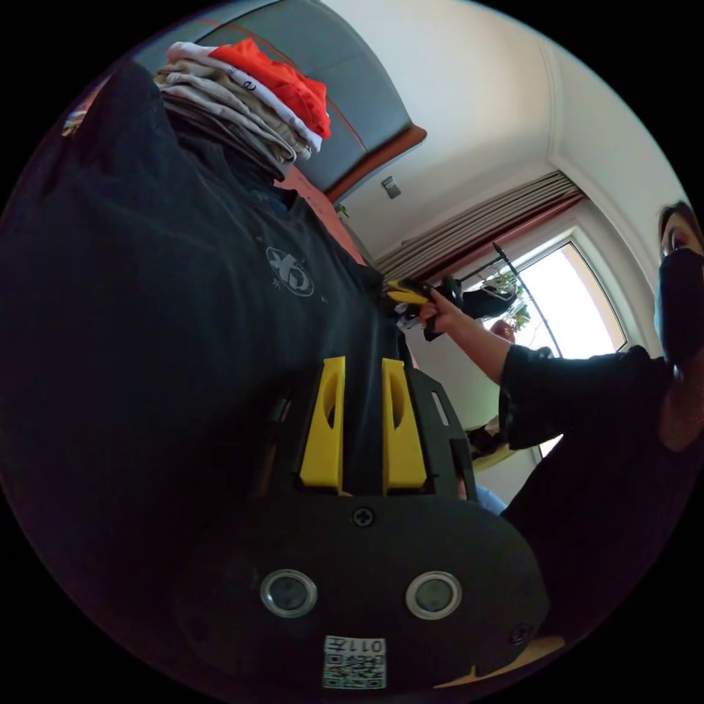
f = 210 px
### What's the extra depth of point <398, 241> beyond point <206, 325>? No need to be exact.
~7 feet

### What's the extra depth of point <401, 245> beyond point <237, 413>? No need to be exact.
~7 feet

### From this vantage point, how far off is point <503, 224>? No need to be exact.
~6 feet

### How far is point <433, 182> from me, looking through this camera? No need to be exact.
~6 feet

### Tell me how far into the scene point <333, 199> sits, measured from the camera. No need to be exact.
~4 feet

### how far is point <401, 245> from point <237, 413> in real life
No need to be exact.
~9 feet

